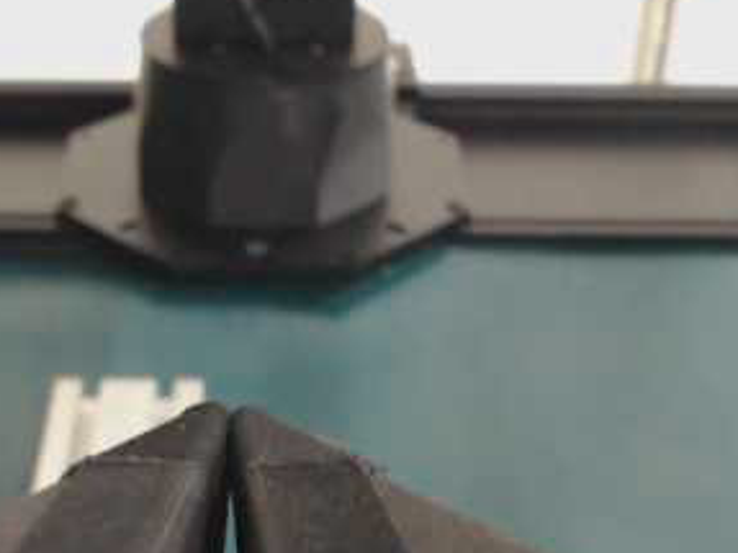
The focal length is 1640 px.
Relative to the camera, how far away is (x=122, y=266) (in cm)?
76.1

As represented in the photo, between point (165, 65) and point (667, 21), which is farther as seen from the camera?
point (667, 21)

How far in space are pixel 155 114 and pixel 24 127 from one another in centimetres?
17.6

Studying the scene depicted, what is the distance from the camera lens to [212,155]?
74.5 cm

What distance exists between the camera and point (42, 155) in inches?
34.36

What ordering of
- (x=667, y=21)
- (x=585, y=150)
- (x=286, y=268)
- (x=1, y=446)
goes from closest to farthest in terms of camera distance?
(x=1, y=446) < (x=286, y=268) < (x=585, y=150) < (x=667, y=21)

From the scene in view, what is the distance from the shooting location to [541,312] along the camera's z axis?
0.74 metres

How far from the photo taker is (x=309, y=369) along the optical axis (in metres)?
0.69

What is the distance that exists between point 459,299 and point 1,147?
0.29 m

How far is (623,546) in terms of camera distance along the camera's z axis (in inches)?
23.12

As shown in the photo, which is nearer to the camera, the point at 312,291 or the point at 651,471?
the point at 651,471

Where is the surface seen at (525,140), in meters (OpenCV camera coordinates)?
(0.086, -0.075, 0.909)

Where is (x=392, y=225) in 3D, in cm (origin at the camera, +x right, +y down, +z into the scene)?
(1.1, -2.4, 78.3)

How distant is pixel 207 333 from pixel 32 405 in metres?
0.09

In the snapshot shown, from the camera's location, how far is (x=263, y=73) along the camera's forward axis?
2.382 feet

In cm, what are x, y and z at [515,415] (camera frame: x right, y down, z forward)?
(5.9, 5.6, 66.1)

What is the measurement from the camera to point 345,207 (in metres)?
0.78

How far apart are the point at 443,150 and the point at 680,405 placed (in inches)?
9.37

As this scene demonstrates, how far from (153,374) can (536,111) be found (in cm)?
33.9

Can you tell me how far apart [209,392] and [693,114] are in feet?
1.28

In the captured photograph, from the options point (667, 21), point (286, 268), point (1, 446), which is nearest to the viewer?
point (1, 446)

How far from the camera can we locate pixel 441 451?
0.64 m

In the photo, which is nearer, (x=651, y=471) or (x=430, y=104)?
(x=651, y=471)
